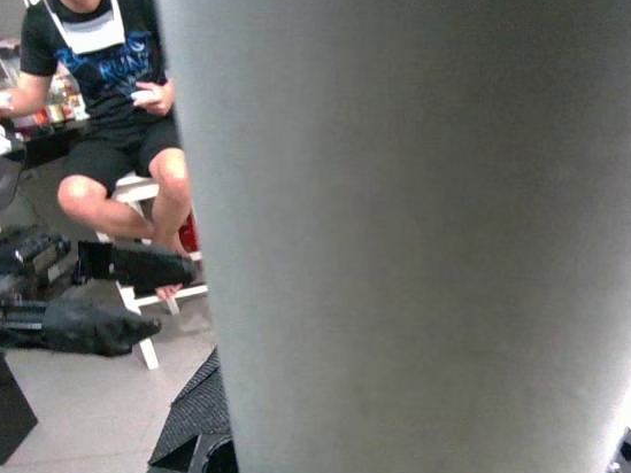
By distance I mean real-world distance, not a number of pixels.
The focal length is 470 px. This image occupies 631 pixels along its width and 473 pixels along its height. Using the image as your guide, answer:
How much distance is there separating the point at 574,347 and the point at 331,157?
0.034m

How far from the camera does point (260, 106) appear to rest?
0.048 metres

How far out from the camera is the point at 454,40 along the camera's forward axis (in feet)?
0.137

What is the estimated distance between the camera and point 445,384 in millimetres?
53

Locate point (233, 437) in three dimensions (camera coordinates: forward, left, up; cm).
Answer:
(6.5, 1.1, -2.8)

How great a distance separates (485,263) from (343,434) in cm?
2.9

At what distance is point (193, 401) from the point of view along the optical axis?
74 mm

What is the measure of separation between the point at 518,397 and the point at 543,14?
1.60 inches

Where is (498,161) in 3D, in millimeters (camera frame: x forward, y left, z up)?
(44, -18, 7)

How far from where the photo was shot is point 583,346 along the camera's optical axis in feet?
0.167

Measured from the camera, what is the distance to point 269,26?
46mm

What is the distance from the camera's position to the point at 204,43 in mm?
50

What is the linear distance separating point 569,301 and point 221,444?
4.9cm

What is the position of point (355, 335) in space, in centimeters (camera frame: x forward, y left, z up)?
(5.3, -0.5, -1.1)

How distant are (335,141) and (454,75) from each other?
13mm

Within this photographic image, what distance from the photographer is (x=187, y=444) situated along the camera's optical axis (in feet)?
0.219

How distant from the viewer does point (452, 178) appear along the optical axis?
4.5 centimetres
